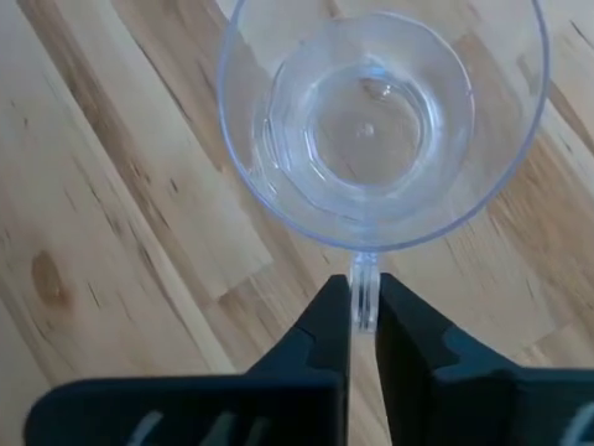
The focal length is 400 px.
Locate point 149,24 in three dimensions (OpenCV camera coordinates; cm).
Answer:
(-7.2, -9.7, 20.2)

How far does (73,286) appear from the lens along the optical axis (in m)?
0.211

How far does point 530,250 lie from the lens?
153mm

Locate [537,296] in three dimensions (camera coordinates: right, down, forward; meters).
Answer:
(0.095, 0.029, 0.151)

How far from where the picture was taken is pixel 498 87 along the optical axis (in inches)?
6.20

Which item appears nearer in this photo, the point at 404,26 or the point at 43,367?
the point at 404,26

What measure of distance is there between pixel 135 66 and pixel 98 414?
0.661 ft

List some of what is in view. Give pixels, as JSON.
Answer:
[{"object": "clear glass cup", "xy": [374, 124]}]

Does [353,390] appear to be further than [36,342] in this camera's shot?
No

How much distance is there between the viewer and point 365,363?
0.171m

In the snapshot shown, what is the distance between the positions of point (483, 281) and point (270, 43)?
0.455 ft

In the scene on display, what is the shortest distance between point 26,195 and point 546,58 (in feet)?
0.838

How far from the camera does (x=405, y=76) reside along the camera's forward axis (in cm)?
16.7

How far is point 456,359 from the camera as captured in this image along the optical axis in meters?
0.061

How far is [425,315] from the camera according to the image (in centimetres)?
7.9

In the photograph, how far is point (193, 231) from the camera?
193mm

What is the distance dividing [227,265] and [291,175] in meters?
0.051

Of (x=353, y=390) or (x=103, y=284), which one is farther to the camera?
(x=103, y=284)
